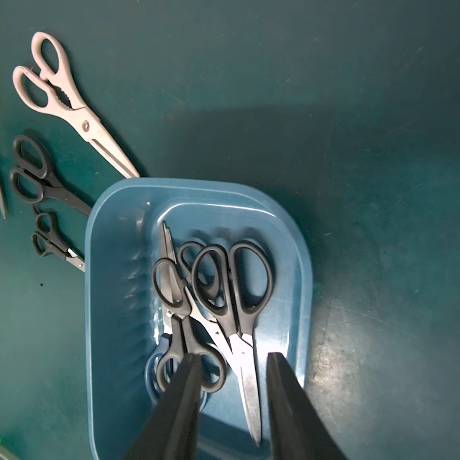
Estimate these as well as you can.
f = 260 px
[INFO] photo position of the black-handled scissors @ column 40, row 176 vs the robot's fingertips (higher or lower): higher
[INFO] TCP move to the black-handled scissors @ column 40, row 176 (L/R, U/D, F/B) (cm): left: 21.3; up: 0.3; forward: 22.7
